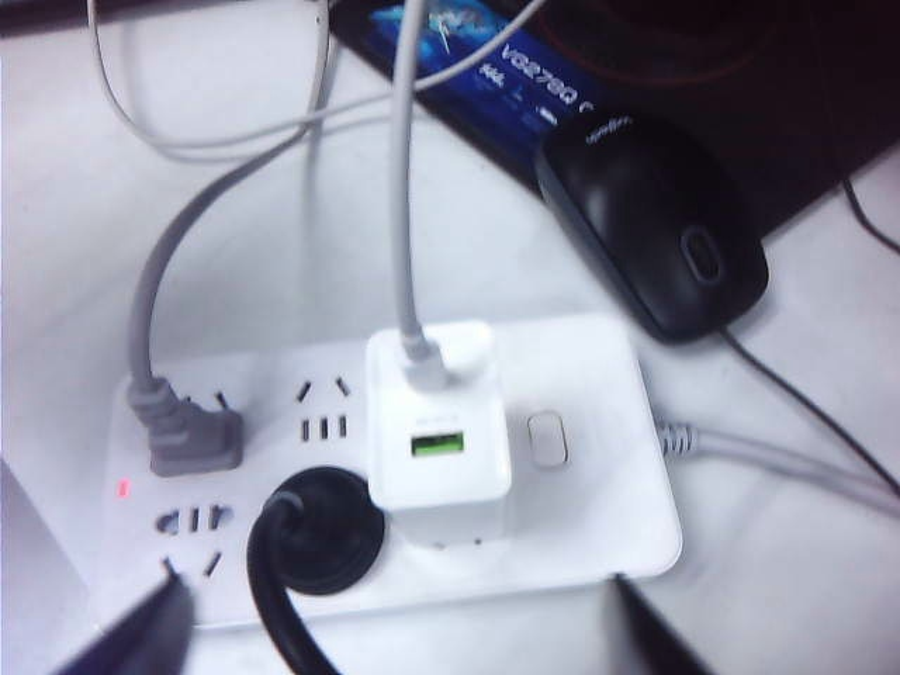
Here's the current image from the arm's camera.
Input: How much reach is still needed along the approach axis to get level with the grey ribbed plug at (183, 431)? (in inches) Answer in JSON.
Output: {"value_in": 3.5}
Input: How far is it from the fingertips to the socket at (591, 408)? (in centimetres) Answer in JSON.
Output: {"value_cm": 13.6}
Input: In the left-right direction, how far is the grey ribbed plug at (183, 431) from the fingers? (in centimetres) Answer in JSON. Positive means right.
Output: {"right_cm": -7.8}
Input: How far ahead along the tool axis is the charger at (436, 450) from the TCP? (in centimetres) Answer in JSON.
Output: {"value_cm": 5.0}
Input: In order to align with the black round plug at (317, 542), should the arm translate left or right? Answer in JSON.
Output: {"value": "left"}
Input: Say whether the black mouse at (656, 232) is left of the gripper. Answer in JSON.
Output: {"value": false}
